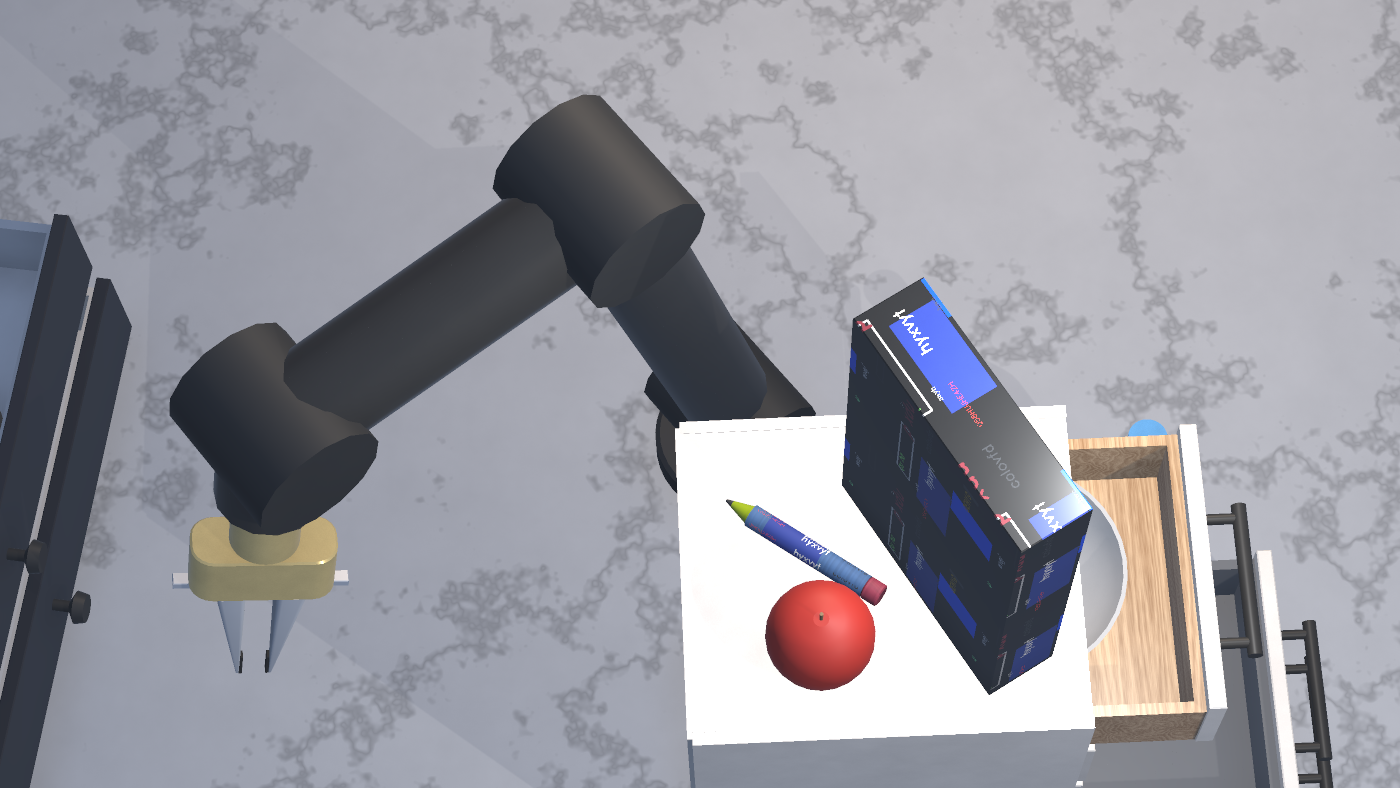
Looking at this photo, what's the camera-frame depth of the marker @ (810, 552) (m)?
2.14
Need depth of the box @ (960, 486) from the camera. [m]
1.90
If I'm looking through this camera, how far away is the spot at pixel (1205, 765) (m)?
2.47
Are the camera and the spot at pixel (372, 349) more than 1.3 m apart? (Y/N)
Y
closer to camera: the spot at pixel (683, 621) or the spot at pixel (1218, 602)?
spot at pixel (683, 621)
